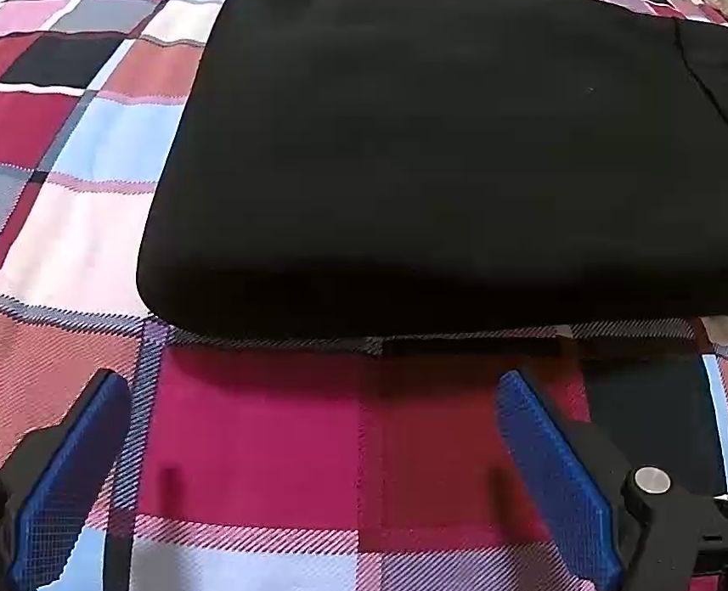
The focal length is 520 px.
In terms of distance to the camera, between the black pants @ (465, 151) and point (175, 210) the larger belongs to the black pants @ (465, 151).
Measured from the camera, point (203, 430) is 14.3cm away.
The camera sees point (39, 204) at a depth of 17.6cm.
